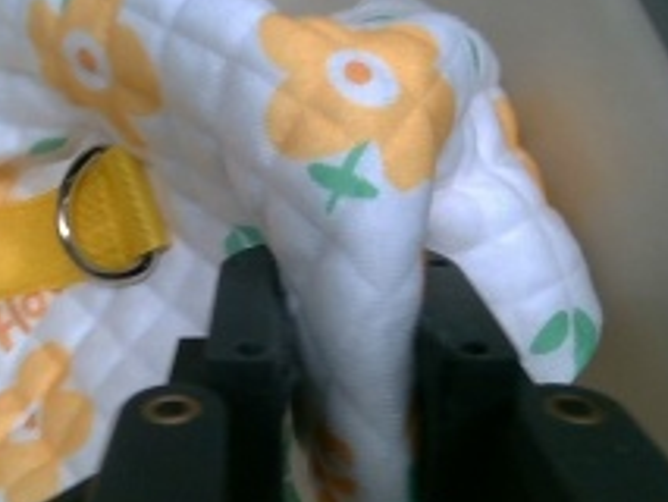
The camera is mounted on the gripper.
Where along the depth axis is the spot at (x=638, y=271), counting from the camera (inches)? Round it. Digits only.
5
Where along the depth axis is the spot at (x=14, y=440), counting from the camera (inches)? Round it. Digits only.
4
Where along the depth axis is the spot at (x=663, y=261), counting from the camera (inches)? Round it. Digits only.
5
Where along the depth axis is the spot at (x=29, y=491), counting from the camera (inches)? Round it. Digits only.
3
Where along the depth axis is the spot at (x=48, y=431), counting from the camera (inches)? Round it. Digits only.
4
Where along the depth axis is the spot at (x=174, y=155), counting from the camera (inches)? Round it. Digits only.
3
